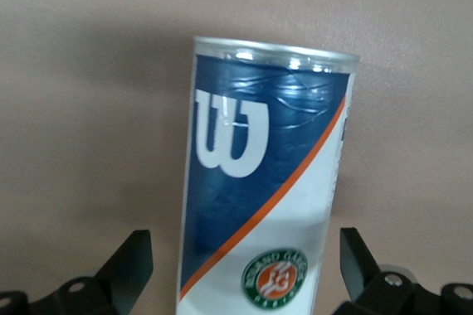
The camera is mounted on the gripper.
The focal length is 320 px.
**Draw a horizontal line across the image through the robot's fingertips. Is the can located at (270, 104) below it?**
No

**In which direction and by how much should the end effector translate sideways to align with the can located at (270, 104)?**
Right: 1.1 centimeters

